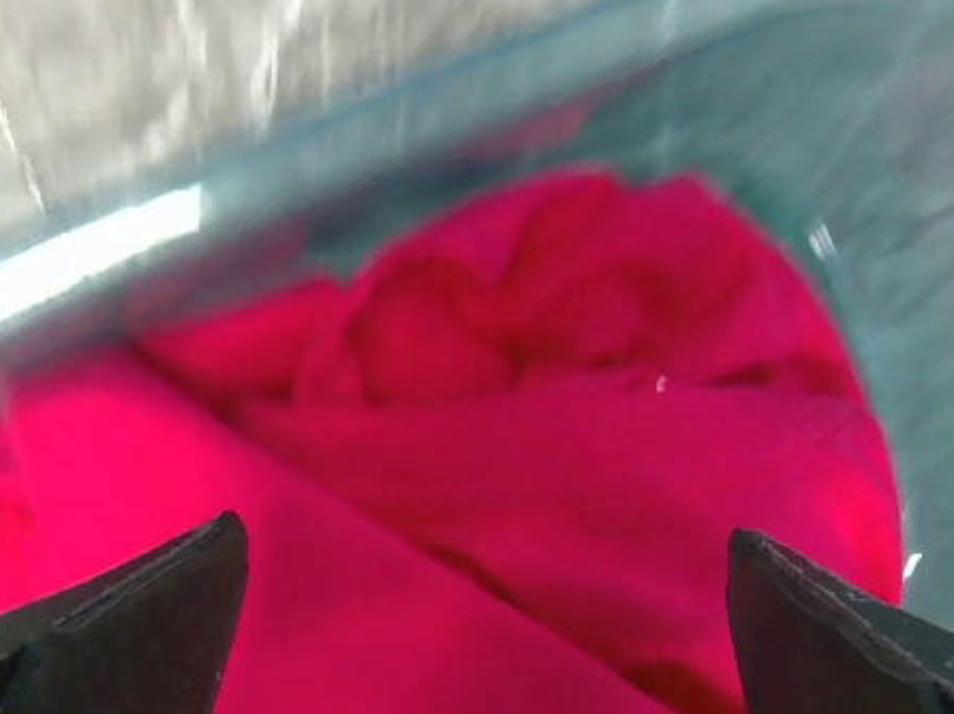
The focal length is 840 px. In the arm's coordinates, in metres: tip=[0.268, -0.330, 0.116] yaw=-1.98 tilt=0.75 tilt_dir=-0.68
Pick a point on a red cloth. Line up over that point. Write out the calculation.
Red cloth: pixel (493, 449)
Going straight down, the gripper lands at: (461, 510)
Gap right in the picture ≈ 0.008 m
Gap up in the picture ≈ 0.011 m
Picture right, in the arm's axes = (cos(yaw), sin(yaw)) = (cos(-1.98), sin(-1.98)) = (-0.398, -0.917)
Picture up, in the arm's axes = (-sin(yaw), cos(yaw)) = (0.917, -0.398)
Move = gap right × picture right + gap up × picture up = 0.008 × (-0.398, -0.917) + 0.011 × (0.917, -0.398) = (0.007, -0.012) m
New position = tip + move = (0.268, -0.330) + (0.007, -0.012) = (0.275, -0.342) m
Length of the move = √(0.007² + (-0.012)²) = 0.014 m
Lined up already (within 0.02 m)? 0.014 < 0.02, so yes
